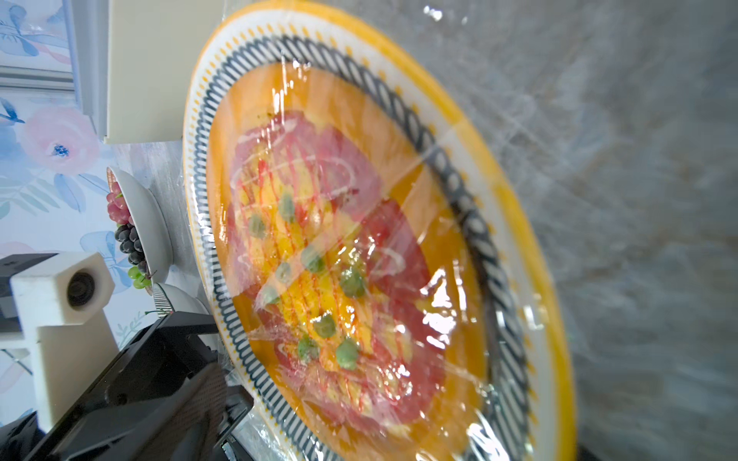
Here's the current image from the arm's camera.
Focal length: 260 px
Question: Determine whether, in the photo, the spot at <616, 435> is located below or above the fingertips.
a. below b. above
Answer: a

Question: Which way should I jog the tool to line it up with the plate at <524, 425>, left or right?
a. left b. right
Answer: b

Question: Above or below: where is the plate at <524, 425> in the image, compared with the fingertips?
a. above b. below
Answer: b

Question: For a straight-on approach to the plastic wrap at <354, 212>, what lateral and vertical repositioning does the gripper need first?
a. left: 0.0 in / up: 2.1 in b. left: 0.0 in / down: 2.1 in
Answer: a

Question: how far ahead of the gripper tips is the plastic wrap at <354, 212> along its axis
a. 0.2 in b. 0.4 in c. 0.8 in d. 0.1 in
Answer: c

